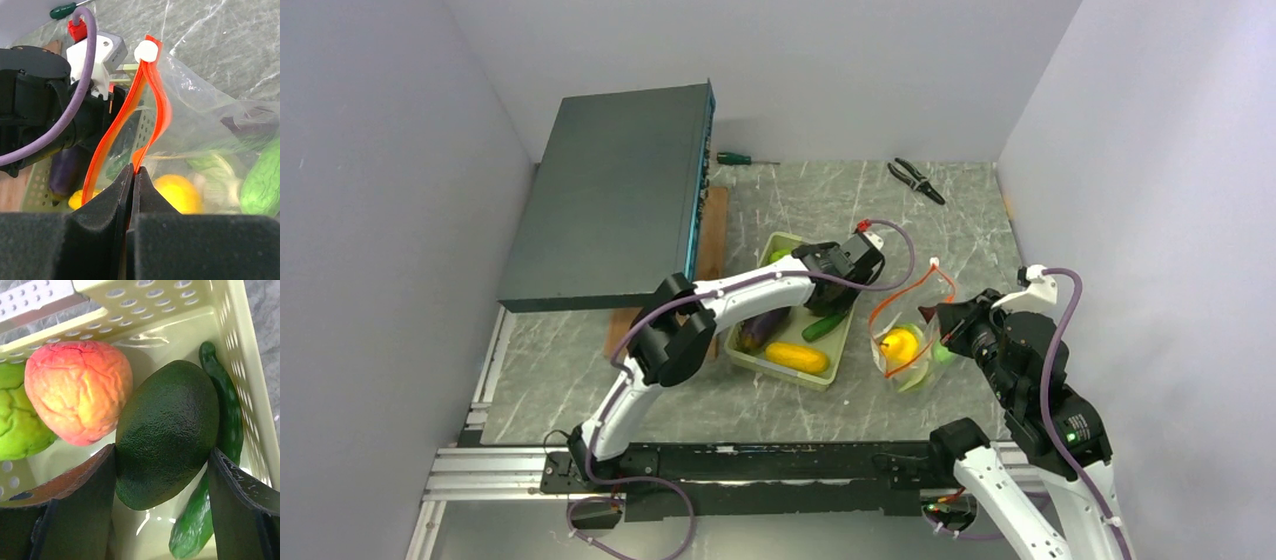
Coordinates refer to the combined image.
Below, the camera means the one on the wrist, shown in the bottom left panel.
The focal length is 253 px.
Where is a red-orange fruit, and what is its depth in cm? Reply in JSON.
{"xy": [77, 391], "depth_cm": 13.5}
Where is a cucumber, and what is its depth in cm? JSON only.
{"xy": [227, 414], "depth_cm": 16.5}
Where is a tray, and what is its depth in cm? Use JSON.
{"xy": [255, 396], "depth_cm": 10.1}
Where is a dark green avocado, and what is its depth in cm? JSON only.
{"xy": [167, 426], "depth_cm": 12.7}
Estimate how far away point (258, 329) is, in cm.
17.0
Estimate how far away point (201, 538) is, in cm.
18.2
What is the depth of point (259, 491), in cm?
8.1
